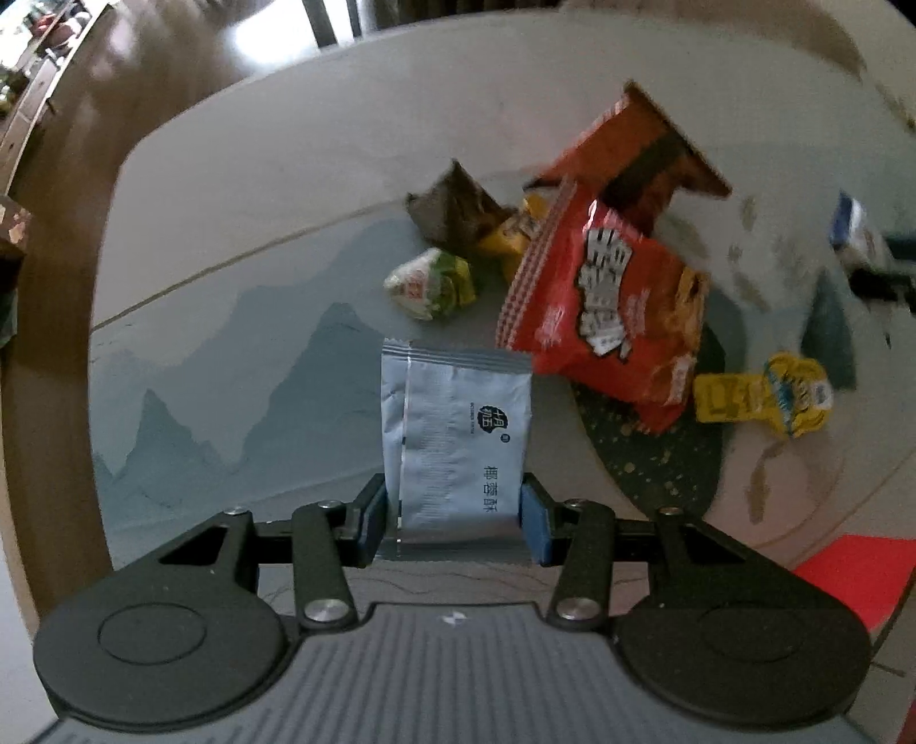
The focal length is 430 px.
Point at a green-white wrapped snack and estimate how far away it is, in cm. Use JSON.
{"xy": [430, 284], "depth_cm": 21.2}
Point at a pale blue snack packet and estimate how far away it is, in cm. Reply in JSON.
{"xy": [458, 435], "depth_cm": 14.3}
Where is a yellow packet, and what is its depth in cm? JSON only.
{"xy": [762, 395], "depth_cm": 19.5}
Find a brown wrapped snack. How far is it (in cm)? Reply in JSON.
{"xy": [453, 209], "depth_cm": 20.5}
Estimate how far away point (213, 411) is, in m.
0.210
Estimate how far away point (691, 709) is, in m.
0.036
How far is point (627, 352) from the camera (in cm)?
18.2
